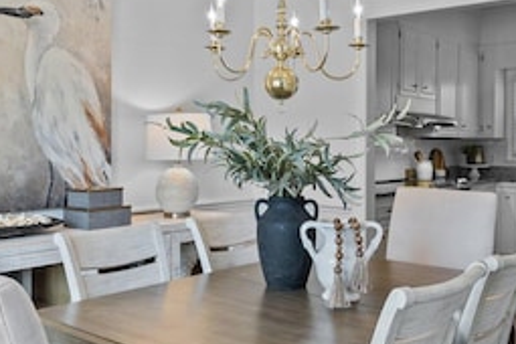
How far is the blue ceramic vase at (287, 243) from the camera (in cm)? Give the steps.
Edge pixels: (285, 193), (285, 290)
True span ≈ 32.6 cm
Apparent span = 290 - 193 = 97 px
Focal length ≈ 660 px
Depth = focal length × true span / apparent span = 660 × 32.6 / 97 = 221.8 cm
